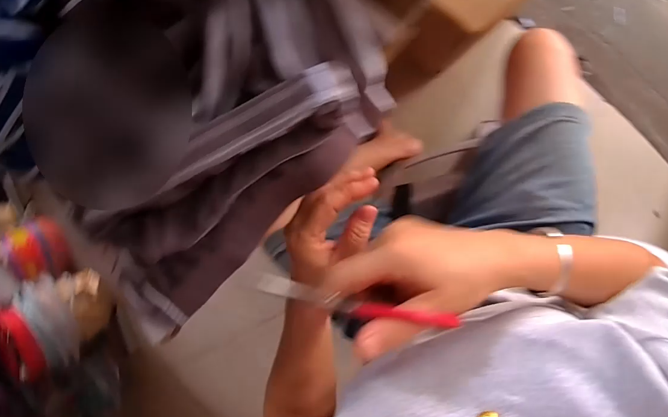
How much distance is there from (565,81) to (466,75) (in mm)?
493

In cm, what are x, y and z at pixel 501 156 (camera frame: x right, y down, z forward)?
(22.3, -6.7, 45.6)

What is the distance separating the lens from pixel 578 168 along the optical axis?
42.6 cm

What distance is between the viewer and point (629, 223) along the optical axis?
88.4 cm

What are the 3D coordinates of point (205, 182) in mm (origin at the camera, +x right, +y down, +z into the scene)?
(-94, -17, 260)

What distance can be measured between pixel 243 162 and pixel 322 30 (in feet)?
0.348

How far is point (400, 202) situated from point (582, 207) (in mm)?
284

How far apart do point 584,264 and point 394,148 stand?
639mm

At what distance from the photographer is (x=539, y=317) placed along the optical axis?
234 millimetres

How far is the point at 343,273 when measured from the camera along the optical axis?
0.227 metres

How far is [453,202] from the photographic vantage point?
1.682 feet

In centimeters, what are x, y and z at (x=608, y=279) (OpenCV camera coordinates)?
(22.5, 6.9, 24.4)

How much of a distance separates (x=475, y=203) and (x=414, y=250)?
0.961ft

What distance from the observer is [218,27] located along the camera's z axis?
0.216m

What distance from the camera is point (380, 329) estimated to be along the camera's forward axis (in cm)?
20.3

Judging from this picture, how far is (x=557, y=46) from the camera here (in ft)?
1.485

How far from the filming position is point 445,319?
0.729 feet

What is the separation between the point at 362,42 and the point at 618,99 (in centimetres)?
99.7
